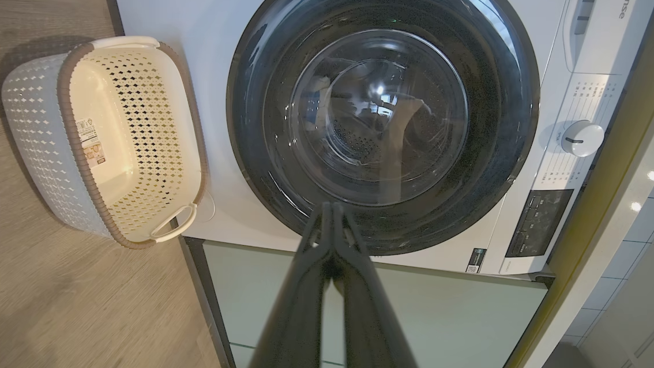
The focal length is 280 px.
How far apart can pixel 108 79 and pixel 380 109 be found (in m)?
0.469

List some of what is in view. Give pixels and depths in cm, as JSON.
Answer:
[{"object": "control knob", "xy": [582, 138], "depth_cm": 39.4}]

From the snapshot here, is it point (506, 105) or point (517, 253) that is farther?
point (517, 253)

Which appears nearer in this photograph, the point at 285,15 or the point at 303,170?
the point at 285,15

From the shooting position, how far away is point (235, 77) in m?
0.431

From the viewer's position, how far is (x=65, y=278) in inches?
17.38

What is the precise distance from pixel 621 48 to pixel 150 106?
0.745 m

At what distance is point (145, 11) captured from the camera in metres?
0.450

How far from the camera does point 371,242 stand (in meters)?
0.512

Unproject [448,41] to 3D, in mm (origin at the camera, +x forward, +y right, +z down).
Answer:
(377, 170, -199)

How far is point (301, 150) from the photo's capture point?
50.3 cm

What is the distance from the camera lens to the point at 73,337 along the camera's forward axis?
1.512 feet

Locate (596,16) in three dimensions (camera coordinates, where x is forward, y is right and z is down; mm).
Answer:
(339, 360, -224)

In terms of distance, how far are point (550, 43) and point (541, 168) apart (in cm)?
18.8

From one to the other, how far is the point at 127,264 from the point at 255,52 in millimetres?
485

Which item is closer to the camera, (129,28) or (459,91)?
(459,91)

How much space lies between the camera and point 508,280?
53.7cm

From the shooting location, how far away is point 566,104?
0.391 metres
